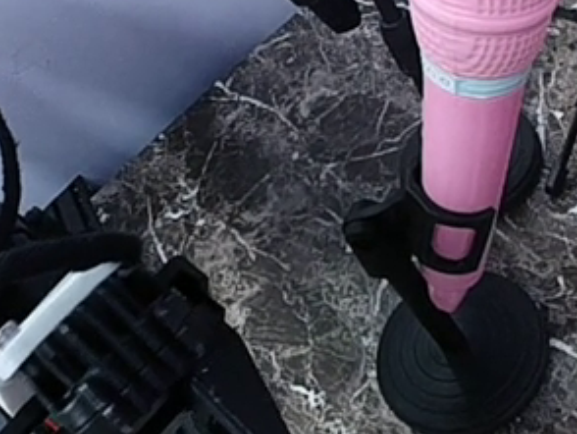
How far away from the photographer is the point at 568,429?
0.349 m

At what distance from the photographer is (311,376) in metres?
0.460

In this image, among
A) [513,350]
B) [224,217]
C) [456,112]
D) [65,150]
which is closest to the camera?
[456,112]

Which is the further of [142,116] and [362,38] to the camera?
[142,116]

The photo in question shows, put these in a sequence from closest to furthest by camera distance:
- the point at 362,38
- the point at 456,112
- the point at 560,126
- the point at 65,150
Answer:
the point at 456,112 < the point at 560,126 < the point at 362,38 < the point at 65,150

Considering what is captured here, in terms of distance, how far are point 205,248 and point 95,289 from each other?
0.460 meters

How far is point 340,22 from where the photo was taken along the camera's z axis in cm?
37.3

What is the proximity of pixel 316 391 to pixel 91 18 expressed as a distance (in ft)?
1.517

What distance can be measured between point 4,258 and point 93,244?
0.019m

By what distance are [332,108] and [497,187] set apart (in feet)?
1.223

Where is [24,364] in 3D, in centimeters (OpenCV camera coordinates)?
(-5.6, 3.1, 13.3)

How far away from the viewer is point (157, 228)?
25.17 inches

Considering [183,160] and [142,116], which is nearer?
[183,160]

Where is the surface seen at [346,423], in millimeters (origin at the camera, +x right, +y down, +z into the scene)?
(38, 134, 424)

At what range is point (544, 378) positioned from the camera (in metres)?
0.373

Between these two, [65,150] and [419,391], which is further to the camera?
[65,150]

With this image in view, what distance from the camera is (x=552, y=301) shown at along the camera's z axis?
0.398 metres

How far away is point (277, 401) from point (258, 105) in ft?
1.045

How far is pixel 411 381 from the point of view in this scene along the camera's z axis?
40.1cm

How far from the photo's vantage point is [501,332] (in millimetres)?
386

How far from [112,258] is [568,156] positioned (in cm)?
37.5

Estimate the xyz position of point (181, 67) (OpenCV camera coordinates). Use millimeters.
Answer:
(-123, -172, 758)

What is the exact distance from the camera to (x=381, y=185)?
0.525m
